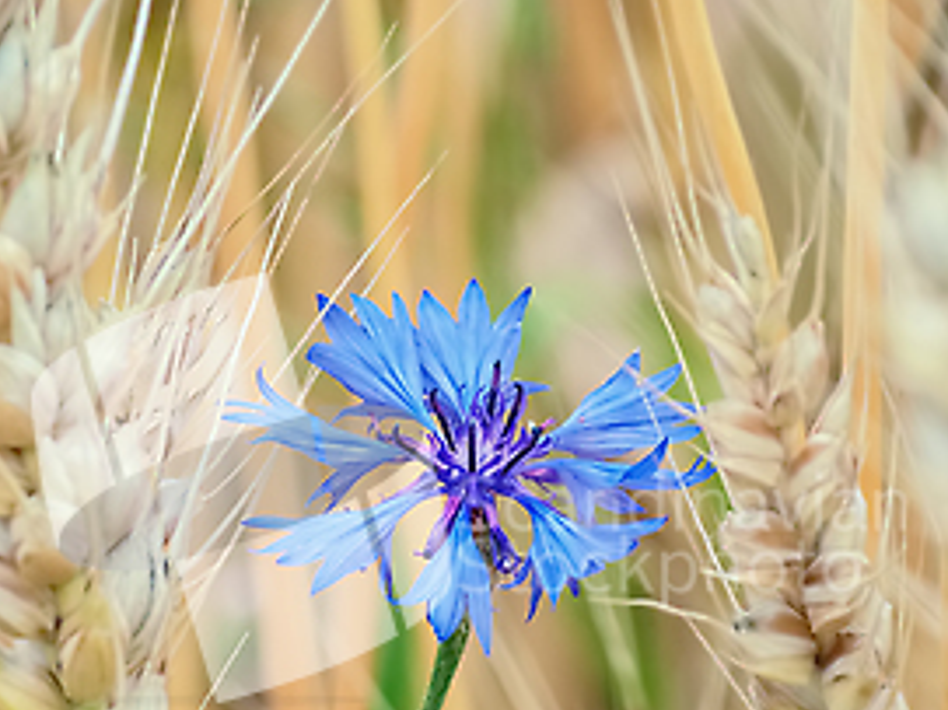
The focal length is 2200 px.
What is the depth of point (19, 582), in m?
0.149
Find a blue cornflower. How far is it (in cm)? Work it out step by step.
Position in the image: (470, 459)
Edge pixels: (232, 414), (697, 480)
Size in pixels = √((697 - 232)² + (480 - 414)²) = 470 px
True size ≈ 4.0 cm
Depth = focal length · true size / size in pixels = 2200 · 4.0 / 470 = 18.7 cm
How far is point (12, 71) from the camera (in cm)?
15.1
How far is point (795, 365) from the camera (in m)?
0.168
